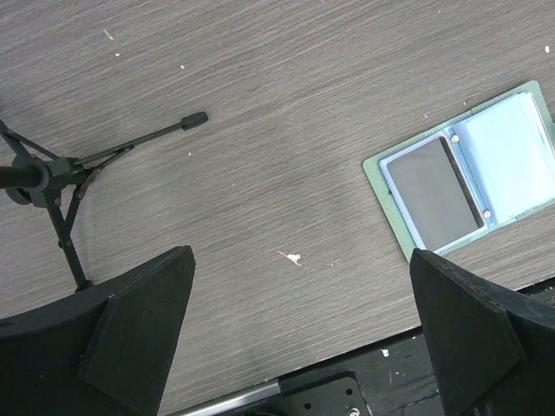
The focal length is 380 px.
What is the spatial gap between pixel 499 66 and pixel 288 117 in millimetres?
182

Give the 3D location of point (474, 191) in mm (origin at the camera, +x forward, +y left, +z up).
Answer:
(304, -167, 14)

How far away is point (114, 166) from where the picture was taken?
0.34m

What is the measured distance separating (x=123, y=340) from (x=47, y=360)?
2.8cm

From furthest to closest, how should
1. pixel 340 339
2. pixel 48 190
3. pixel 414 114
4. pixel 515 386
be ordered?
pixel 340 339 → pixel 414 114 → pixel 48 190 → pixel 515 386

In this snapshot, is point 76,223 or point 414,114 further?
point 76,223

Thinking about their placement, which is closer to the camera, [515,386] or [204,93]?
[515,386]

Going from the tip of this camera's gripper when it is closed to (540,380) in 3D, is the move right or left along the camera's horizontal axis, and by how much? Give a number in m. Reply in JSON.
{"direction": "right", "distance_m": 0.038}

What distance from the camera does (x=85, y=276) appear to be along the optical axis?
0.35 meters

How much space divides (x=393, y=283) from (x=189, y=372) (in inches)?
8.03

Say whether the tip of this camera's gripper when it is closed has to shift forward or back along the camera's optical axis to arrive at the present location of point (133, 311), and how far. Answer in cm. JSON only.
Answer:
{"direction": "back", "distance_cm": 4.8}

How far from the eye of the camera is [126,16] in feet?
1.06

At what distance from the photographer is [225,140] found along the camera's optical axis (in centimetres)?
32.6

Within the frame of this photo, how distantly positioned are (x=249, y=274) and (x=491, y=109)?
248 mm

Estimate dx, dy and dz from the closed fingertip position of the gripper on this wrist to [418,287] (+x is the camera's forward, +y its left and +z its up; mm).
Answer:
(-14, -43, -11)

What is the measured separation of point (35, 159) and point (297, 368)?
0.27m

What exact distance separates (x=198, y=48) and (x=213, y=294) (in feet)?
0.70

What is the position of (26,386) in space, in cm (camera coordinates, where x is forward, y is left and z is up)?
(6.4, 4.1, -2.9)

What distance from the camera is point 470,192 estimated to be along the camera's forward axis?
303mm

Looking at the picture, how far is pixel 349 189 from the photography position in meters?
0.32

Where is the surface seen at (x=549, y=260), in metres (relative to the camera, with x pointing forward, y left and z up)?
(0.311, -0.241, -0.047)

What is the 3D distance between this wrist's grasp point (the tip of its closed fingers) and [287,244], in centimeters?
18.2

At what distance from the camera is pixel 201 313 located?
0.34 m

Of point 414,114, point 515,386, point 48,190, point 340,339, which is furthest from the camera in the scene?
point 340,339

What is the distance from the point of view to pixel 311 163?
0.32m

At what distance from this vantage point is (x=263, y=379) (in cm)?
34.6
